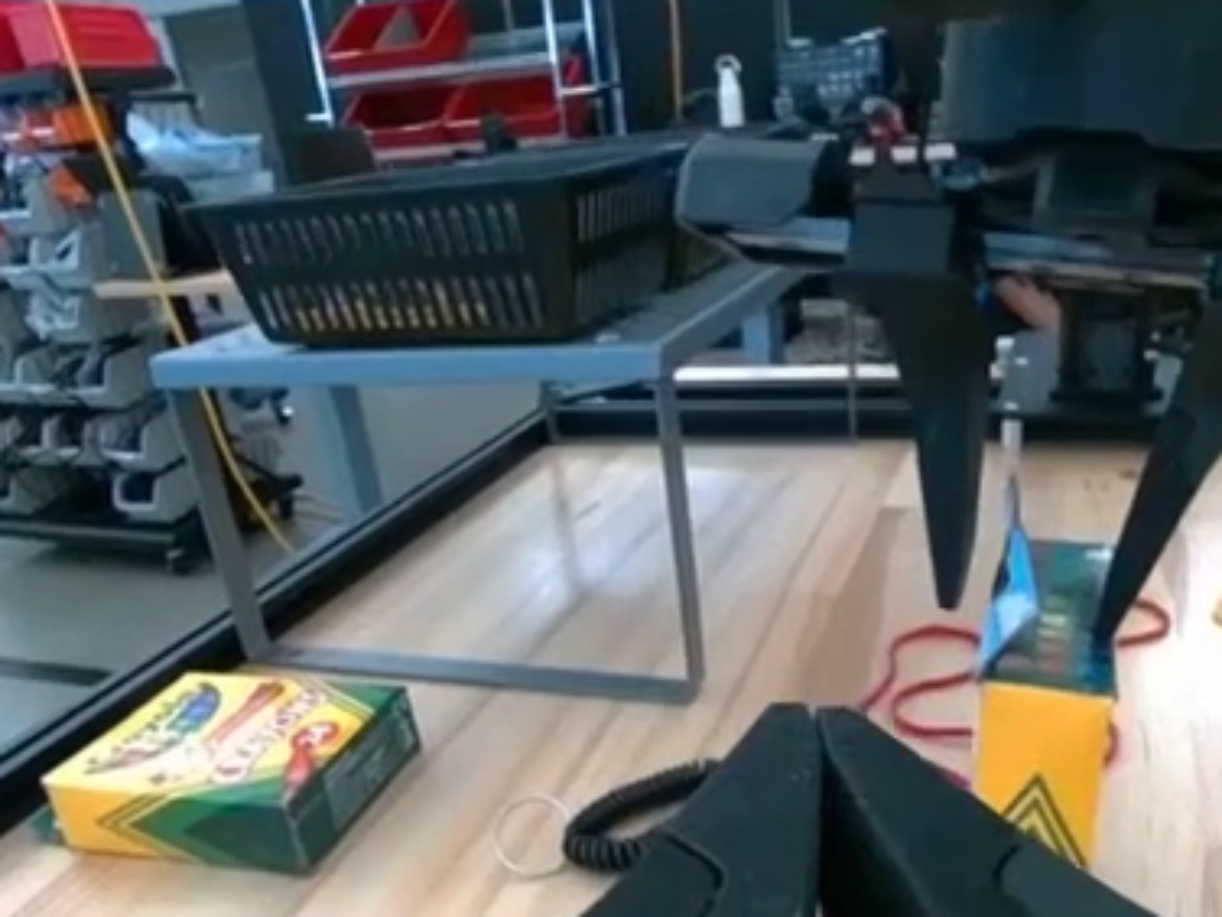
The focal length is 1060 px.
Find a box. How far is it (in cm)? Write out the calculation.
Pixel: (232, 778)
Endpoints: (83, 752), (383, 784)
Size in the image = √((383 - 83)² + (784 - 752)²) = 302 px
True size ≈ 10.2 cm
Depth = focal length · true size / size in the image = 1060 · 10.2 / 302 = 35.8 cm
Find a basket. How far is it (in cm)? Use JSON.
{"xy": [498, 248], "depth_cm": 33.7}
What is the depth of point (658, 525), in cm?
57.0
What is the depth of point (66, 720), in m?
0.395
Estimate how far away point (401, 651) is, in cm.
45.9
